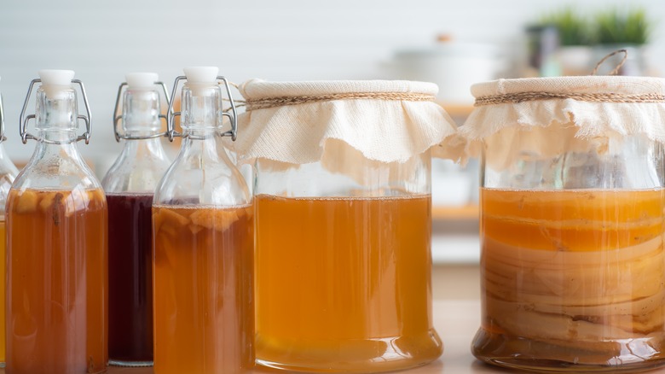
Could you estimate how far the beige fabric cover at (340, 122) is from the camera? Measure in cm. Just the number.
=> 89.8
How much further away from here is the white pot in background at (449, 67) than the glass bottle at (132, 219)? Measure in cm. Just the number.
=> 155.0
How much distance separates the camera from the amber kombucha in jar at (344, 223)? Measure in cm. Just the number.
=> 92.4
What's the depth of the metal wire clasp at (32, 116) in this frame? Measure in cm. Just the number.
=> 93.0
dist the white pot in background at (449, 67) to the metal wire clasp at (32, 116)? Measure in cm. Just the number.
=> 162.2
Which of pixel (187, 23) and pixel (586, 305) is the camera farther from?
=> pixel (187, 23)
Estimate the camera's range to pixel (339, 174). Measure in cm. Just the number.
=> 95.2
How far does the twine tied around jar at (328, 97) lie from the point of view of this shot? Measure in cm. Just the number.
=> 91.6
